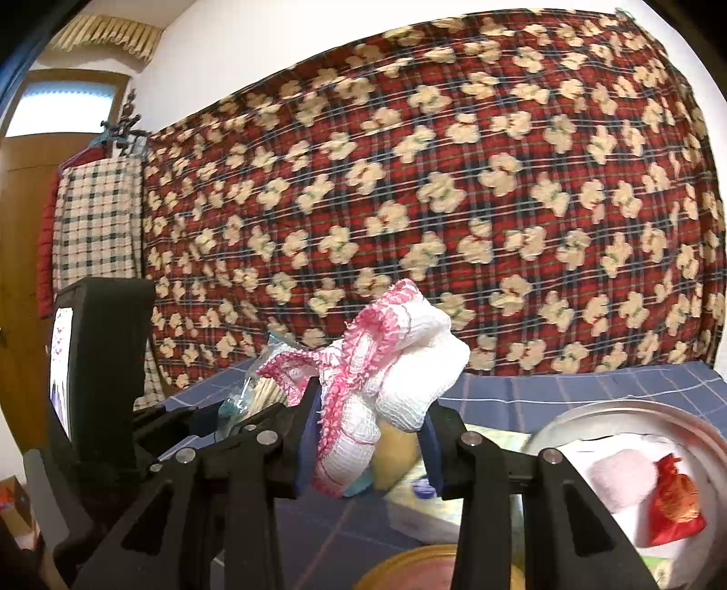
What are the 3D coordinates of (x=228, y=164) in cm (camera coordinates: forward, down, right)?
(58.4, -38.3, -35.7)

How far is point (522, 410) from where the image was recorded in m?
0.351

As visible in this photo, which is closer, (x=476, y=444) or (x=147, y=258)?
(x=476, y=444)

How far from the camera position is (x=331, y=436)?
0.097m

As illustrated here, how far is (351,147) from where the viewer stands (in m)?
0.475

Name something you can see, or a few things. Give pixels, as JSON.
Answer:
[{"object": "round metal tray", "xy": [637, 409]}]

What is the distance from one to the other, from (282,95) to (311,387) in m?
0.701

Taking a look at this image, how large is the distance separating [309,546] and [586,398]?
1.461 feet

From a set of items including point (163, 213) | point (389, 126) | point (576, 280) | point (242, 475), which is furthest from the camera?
point (163, 213)

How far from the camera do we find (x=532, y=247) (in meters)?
0.405

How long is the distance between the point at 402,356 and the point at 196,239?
0.749 metres

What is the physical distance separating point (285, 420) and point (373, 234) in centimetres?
43.1

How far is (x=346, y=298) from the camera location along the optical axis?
1.751ft

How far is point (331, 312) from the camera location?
55.4 centimetres

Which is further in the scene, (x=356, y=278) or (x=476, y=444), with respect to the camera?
(x=356, y=278)

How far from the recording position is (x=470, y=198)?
0.413 meters

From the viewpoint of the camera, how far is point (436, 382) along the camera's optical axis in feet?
0.311

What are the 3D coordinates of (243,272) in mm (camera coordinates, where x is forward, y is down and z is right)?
(606, -95, -290)
